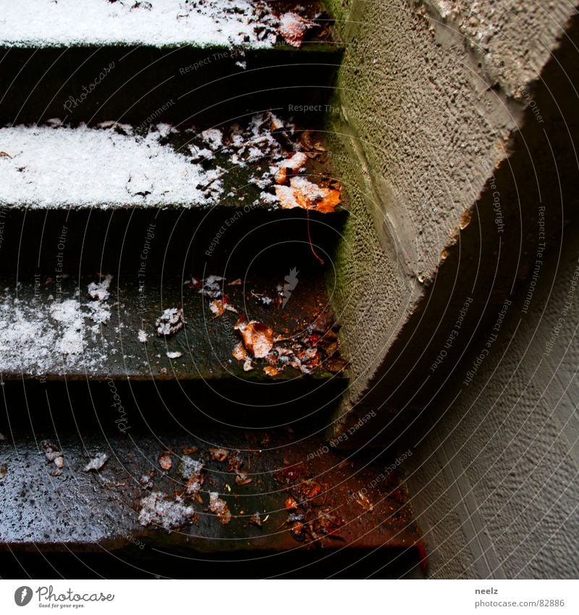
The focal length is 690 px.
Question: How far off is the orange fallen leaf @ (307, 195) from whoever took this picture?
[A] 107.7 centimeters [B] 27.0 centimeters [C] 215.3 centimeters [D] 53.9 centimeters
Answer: A

